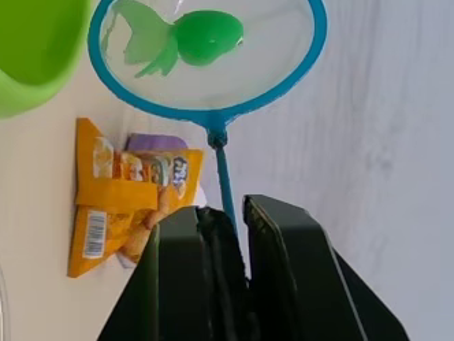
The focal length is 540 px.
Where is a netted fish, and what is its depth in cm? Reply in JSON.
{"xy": [186, 39], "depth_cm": 17.3}
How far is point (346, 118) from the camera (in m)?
0.691
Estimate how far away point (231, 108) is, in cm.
17.0
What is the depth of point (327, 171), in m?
0.711
